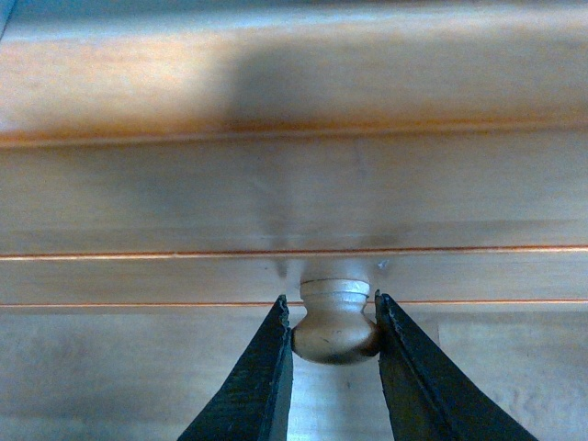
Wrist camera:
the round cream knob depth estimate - 8.5 cm
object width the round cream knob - 1.7 cm
